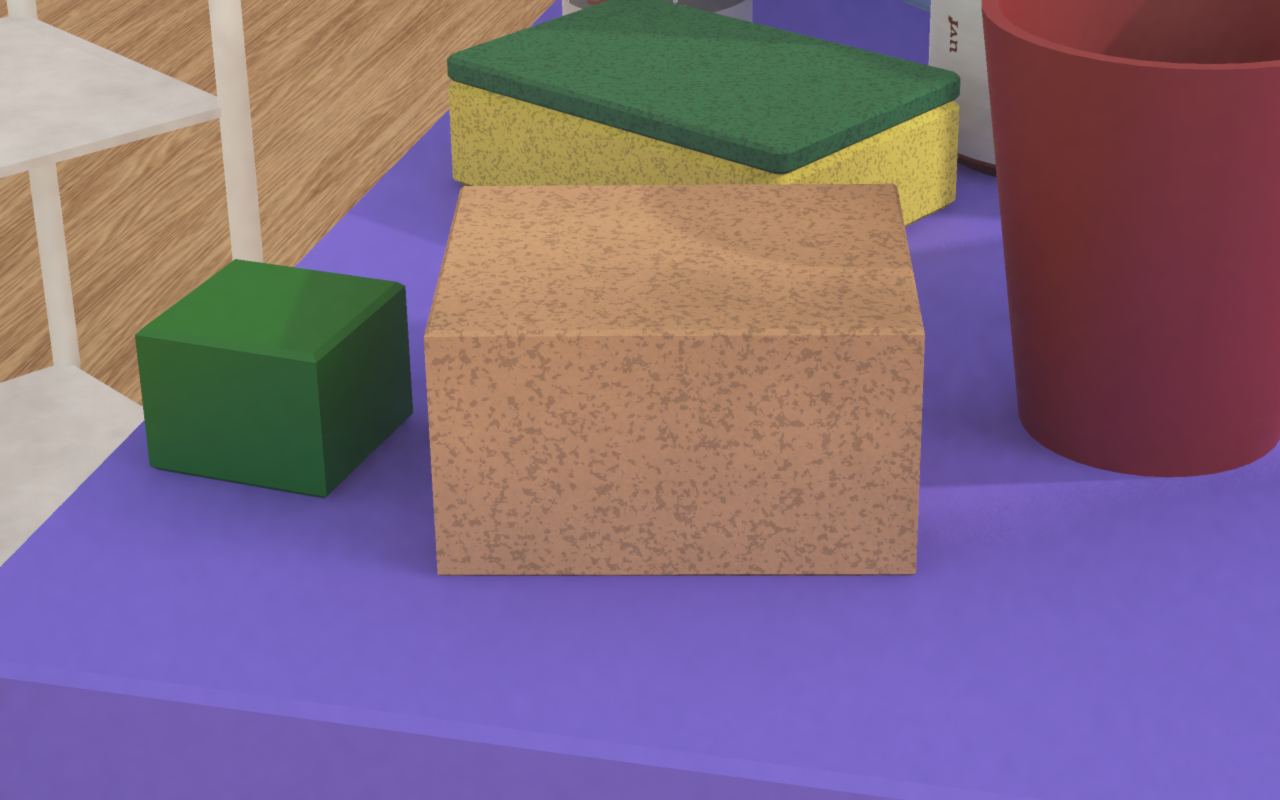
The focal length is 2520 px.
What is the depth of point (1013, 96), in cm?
45.0
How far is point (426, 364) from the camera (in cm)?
42.2
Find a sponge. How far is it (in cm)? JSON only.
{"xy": [698, 107], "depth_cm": 56.2}
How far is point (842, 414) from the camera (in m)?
0.42
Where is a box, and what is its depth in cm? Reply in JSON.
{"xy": [676, 382], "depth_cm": 42.2}
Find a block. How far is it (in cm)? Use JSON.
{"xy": [276, 376], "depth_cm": 45.8}
